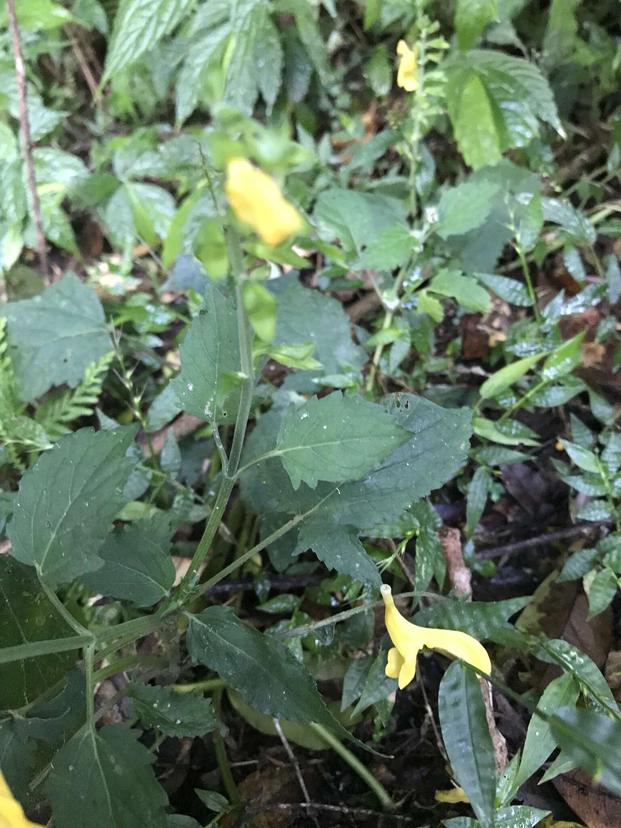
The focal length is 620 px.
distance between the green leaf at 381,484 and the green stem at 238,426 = 66 millimeters.
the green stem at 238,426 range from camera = 201 millimeters.
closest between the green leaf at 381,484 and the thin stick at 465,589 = The green leaf.
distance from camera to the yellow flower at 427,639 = 229 millimeters.
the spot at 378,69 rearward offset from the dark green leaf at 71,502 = 238 millimeters.
